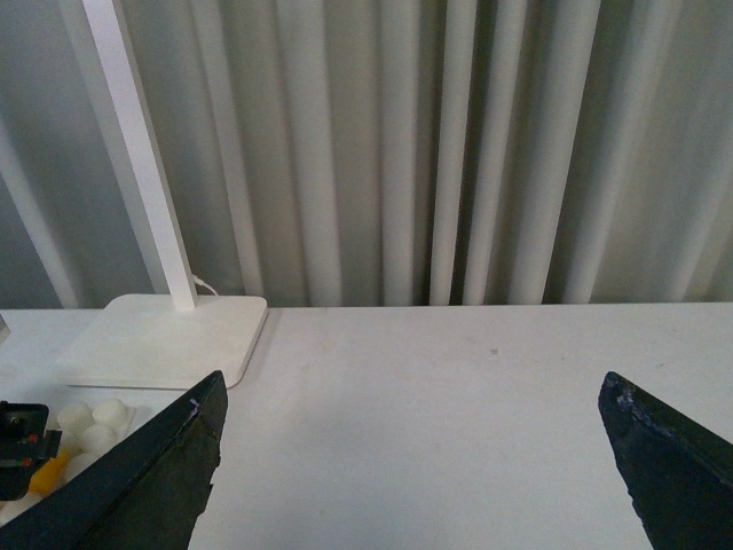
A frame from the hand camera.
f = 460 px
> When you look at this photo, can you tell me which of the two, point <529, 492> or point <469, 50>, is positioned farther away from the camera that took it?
Point <469, 50>.
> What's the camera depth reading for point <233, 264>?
Around 65 cm.
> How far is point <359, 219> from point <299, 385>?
Around 24 cm.
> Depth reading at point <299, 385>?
Around 48 cm.
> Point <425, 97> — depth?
Around 53 cm.
